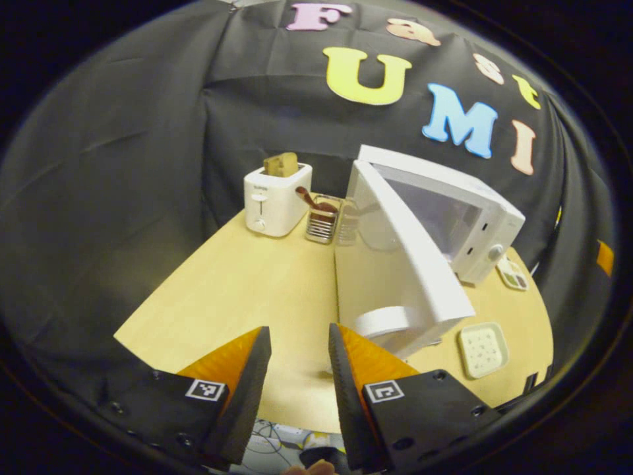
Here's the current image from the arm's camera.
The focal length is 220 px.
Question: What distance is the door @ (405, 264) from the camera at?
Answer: approximately 157 millimetres

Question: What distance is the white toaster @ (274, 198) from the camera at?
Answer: approximately 493 millimetres

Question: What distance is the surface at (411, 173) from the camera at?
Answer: approximately 380 millimetres

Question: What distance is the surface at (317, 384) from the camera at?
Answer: approximately 250 millimetres

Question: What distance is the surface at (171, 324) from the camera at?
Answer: approximately 287 millimetres

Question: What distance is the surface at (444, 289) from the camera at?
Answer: approximately 120 millimetres

